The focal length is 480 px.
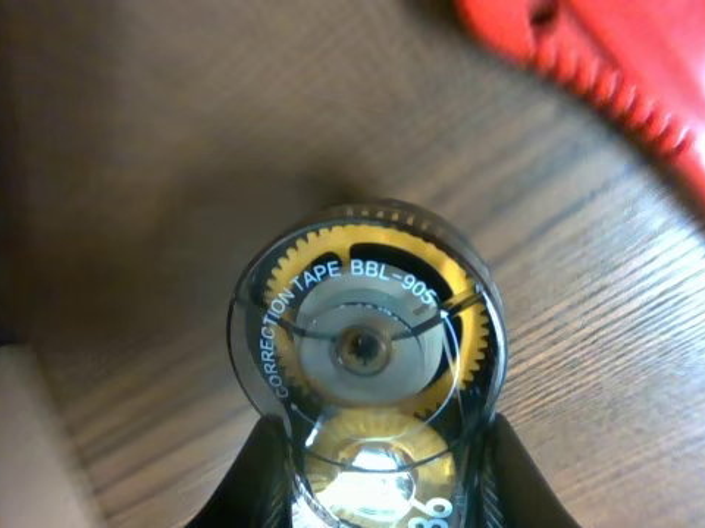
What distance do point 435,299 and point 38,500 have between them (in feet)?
0.493

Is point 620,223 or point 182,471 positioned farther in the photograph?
point 182,471

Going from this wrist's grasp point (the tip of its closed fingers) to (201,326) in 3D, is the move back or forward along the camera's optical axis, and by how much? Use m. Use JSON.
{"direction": "forward", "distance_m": 0.030}

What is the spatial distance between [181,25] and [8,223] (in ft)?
0.216

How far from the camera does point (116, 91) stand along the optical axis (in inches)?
4.19

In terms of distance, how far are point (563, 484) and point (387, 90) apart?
115 millimetres

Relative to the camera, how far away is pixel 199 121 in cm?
10.6

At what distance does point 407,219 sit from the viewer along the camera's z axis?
0.256 feet

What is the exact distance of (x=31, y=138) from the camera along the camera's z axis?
0.113 metres

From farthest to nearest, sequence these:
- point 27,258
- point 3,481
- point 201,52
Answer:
point 3,481, point 27,258, point 201,52

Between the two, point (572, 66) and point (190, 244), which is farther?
point (190, 244)

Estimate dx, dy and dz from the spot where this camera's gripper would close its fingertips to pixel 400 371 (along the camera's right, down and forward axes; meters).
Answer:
(0.002, -0.016, -0.012)

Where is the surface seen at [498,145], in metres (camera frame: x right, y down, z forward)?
(0.031, -0.025, 0.100)

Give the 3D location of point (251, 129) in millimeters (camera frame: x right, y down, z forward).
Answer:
(-22, -29, 105)

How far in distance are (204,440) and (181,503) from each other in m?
0.026

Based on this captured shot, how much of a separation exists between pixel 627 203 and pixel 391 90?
5.7 cm

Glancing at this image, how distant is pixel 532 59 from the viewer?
0.274ft

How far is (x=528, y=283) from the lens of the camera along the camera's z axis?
0.360 ft

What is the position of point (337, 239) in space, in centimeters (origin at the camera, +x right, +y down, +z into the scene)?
(-0.2, -0.4, 8.0)

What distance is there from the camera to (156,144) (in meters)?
0.109

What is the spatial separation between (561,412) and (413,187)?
0.071 m

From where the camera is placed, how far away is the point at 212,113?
0.105 meters

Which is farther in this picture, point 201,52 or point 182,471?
point 182,471

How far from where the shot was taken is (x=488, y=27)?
81mm

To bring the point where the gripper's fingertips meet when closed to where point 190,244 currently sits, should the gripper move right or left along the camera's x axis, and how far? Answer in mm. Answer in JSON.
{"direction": "left", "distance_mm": 45}

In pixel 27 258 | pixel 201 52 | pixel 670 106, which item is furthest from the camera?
pixel 27 258

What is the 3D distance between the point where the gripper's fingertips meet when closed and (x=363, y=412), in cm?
1.4
